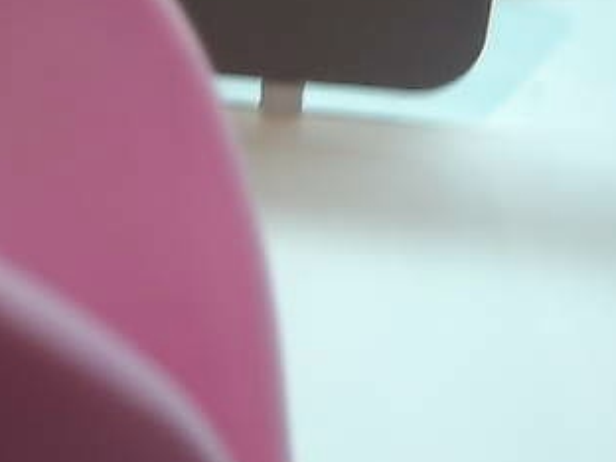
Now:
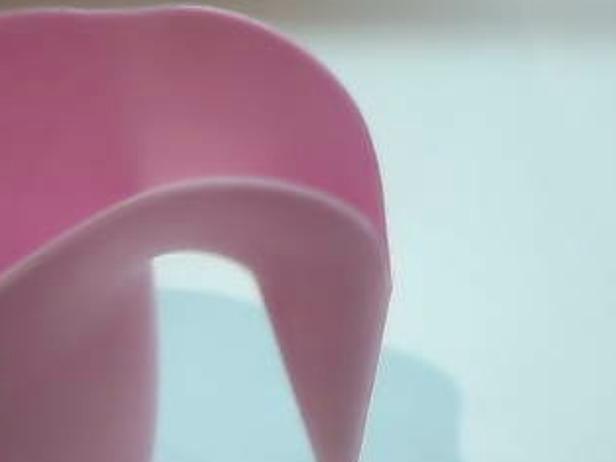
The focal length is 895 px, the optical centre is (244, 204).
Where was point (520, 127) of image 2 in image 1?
[491, 364]
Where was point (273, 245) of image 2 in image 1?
moved
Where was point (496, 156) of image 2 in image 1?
[455, 400]
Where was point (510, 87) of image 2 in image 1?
[482, 310]
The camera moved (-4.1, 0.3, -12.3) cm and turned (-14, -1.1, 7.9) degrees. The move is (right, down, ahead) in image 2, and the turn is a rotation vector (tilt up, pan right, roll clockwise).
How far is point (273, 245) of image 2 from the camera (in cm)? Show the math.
In image 1: it moved, so can't triangulate
Estimated depth ≈ 19.6 cm
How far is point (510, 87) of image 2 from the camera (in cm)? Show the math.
In image 1: (482, 310)
Lens distortion: small
Without the rotation = (482, 310) rotated by (14, 1.1, -7.9) degrees = (499, 55)
Disparity in y = 55 - 87 = -32 px
Pixels from centre = 55 - 204 = -149 px
Depth = (focal length × move down - pixels from centre × move ahead) / disparity = (895 × 0.3 - (-149) × (-12.3)) / (-32) = (268.5 - 1832.7) / (-32) = -1564.2 / (-32) = 48.9 cm
